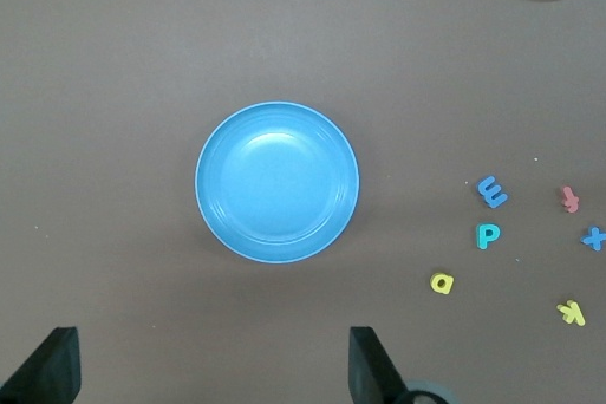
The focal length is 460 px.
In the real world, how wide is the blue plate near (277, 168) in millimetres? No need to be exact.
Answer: 197 mm
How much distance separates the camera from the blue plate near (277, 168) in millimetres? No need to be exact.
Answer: 570 mm
